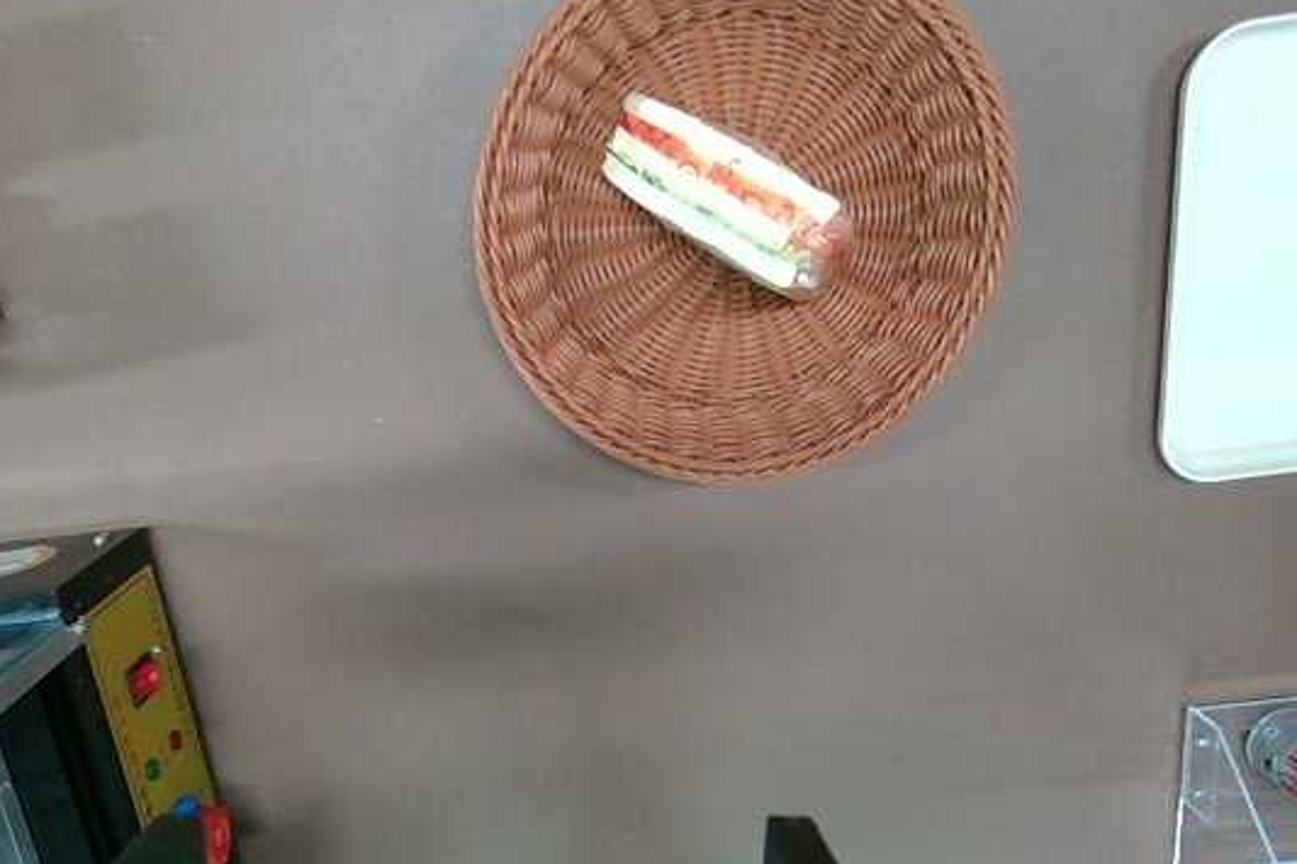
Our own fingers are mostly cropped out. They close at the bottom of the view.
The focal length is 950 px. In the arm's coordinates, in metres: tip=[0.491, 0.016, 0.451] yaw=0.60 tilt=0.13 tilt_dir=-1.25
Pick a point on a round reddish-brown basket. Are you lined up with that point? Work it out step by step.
Round reddish-brown basket: at (582, 346)
Where the gripper would land: (564, 415)
Error right in the picture ≈ 0.011 m
Error up in the picture ≈ 0.036 m
Picture right, in the arm's axes = (cos(yaw), sin(yaw)) = (cos(0.60), sin(0.60)) = (0.825, 0.565)
Picture up, in the arm's axes = (-sin(yaw), cos(yaw)) = (-0.565, 0.825)
Move = error right · picture right + error up · picture up = 0.011 · (0.825, 0.565) + 0.036 · (-0.565, 0.825) = (-0.011, 0.036) m
Goal = tip + move = (0.491, 0.016) + (-0.011, 0.036) = (0.480, 0.052) m
Distance to move = √((-0.011)² + 0.036²) = 0.038 m
Lined up (within 0.02 m)? 0.038 ≥ 0.02, so no
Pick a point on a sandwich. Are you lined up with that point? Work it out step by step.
Sandwich: at (728, 195)
Where the gripper would land: (564, 415)
Error right in the picture ≈ 0.084 m
Error up in the picture ≈ 0.118 m
Picture right, in the arm's axes = (cos(yaw), sin(yaw)) = (cos(0.60), sin(0.60)) = (0.825, 0.565)
Picture up, in the arm's axes = (-sin(yaw), cos(yaw)) = (-0.565, 0.825)
Move = error right · picture right + error up · picture up = 0.084 · (0.825, 0.565) + 0.118 · (-0.565, 0.825) = (0.003, 0.145) m
Goal = tip + move = (0.491, 0.016) + (0.003, 0.145) = (0.494, 0.161) m
Distance to move = √(0.003² + 0.145²) = 0.145 m
Lined up (within 0.02 m)? 0.145 ≥ 0.02, so no
